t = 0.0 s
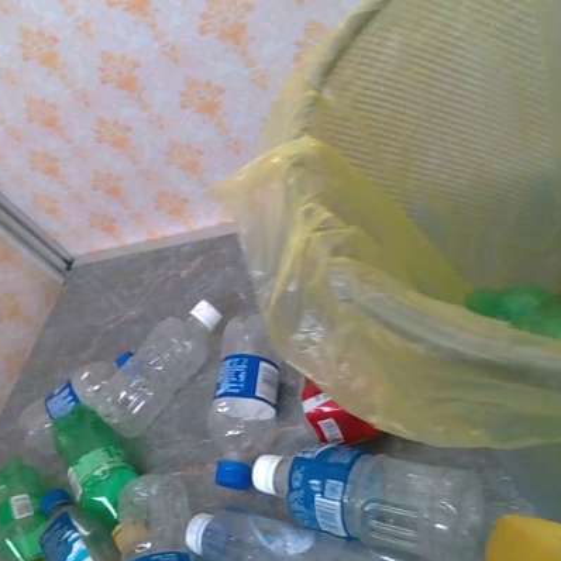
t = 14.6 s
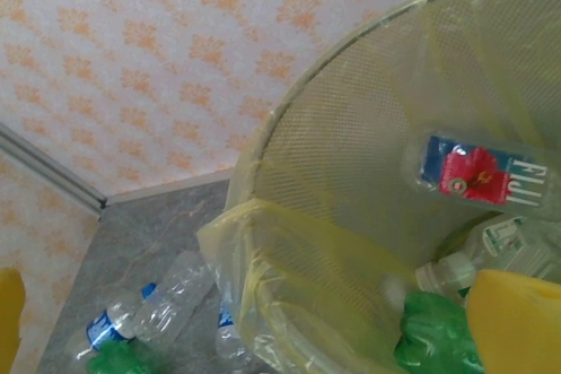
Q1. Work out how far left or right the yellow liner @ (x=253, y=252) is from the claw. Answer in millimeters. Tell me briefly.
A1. 4 mm to the right, approximately.

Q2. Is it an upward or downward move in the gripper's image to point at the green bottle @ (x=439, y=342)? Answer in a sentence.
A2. It has to go down to point at the green bottle @ (x=439, y=342).

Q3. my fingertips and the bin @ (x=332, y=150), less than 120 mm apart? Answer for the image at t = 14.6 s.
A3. no

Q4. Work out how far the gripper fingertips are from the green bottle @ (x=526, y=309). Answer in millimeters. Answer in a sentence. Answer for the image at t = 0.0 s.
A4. It's 273 mm.

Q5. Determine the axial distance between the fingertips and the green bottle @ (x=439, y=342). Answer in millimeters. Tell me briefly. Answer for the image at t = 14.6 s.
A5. 131 mm in the pointing direction.

